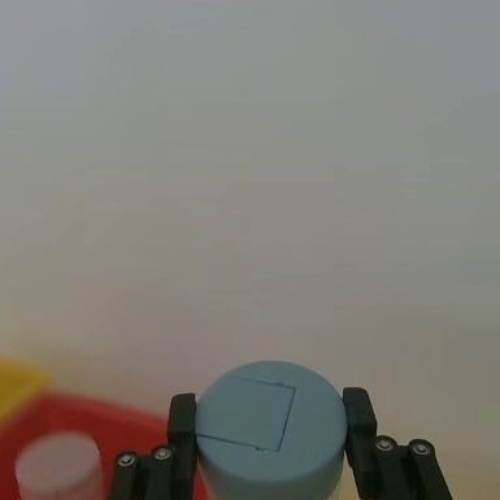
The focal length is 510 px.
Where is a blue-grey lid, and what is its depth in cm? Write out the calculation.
Pixel: (272, 418)
Endpoints: (198, 438), (344, 438)
Size in pixels = 344 - 198 = 146 px
True size ≈ 4.5 cm
Distance = focal length × true size / size in pixels = 510 × 4.5 / 146 = 15.7 cm
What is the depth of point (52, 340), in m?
0.47
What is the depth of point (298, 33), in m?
0.29
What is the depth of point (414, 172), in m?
0.30
